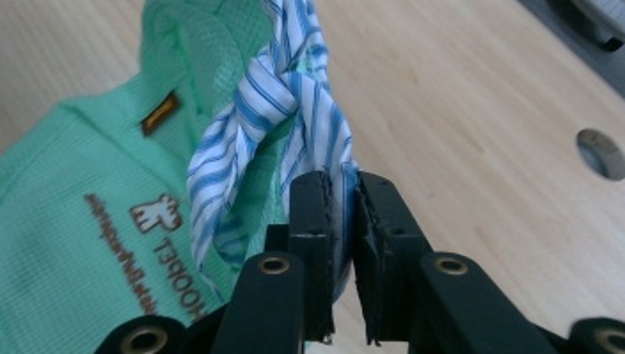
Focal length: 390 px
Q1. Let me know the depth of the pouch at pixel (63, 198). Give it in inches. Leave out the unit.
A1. 7.4

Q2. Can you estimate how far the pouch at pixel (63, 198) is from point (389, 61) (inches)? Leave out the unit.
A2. 9.4

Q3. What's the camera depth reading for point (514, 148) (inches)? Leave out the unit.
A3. 11.6

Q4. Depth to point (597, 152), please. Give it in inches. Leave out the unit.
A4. 12.6

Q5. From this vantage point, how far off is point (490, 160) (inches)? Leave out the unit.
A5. 11.2

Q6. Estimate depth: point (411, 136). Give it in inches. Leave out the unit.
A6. 10.8

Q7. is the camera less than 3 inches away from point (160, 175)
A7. no

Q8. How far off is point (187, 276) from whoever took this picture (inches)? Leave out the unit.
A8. 7.4

